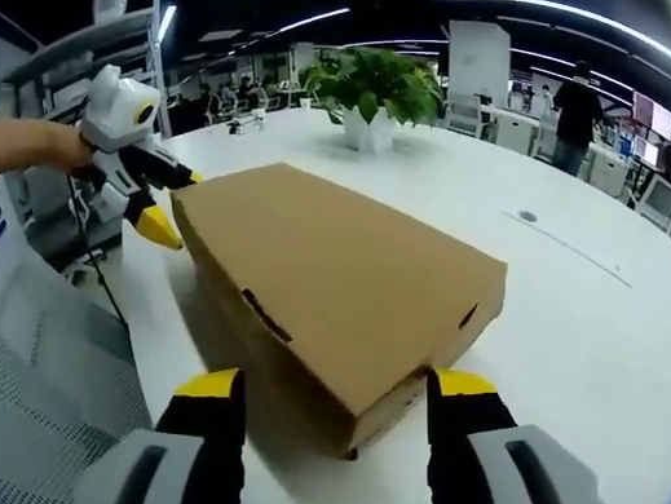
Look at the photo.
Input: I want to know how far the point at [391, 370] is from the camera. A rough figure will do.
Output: Roughly 9 centimeters.
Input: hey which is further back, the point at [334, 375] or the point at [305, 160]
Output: The point at [305, 160].
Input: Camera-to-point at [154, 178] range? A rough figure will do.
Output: Roughly 26 centimeters.
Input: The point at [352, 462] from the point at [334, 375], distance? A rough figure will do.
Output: Roughly 12 centimeters.
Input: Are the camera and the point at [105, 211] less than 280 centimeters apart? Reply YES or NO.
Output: YES.
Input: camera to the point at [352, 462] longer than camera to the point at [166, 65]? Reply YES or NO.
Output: NO.
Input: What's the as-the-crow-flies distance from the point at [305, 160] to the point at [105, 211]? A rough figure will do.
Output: Roughly 221 centimeters.
